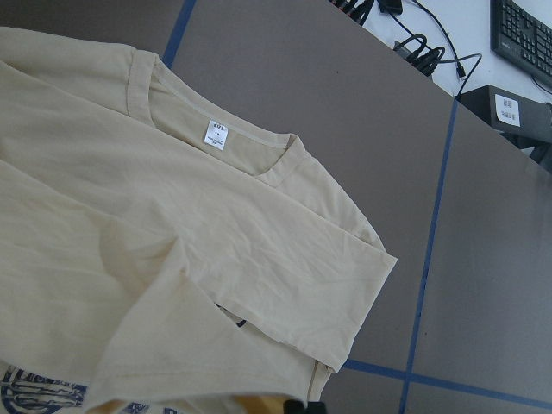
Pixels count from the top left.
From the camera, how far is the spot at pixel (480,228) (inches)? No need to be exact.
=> Roughly 24 in.
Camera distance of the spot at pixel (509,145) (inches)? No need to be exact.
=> Roughly 27 in.
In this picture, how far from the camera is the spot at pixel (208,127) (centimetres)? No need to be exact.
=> Roughly 39 cm.
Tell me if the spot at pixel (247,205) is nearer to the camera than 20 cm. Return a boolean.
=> False
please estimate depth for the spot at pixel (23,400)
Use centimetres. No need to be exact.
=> Roughly 29 cm.
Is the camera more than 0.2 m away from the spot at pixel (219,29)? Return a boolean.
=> True
